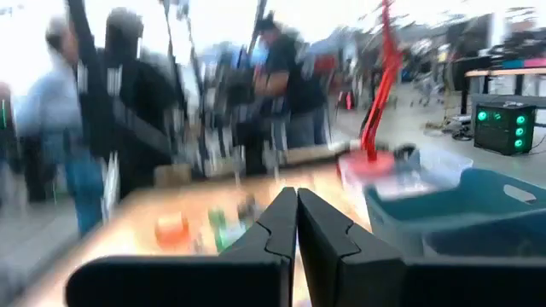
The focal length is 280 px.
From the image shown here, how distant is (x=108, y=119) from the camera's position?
72.8 centimetres

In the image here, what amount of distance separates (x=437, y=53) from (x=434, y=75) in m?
0.31

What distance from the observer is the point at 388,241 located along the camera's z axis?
353 millimetres

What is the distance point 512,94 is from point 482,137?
732 millimetres

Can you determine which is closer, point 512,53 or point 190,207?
point 190,207

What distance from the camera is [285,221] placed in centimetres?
7.5

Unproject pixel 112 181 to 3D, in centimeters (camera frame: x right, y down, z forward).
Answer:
(-41.8, 7.6, 71.9)

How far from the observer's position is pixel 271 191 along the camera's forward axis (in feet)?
2.21

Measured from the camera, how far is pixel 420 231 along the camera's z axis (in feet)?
1.00

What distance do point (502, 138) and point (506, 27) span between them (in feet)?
4.57

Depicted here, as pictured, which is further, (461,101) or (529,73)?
(461,101)

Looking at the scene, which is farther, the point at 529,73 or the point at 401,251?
the point at 529,73

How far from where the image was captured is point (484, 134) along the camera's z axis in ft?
10.52

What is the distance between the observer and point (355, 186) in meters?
0.61

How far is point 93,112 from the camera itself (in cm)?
72.8

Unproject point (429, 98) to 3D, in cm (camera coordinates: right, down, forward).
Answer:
(235.4, -80.5, 413.4)

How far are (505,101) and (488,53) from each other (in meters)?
0.62

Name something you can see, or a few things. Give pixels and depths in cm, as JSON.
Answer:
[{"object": "teal bin", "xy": [461, 209], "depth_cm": 44.6}]
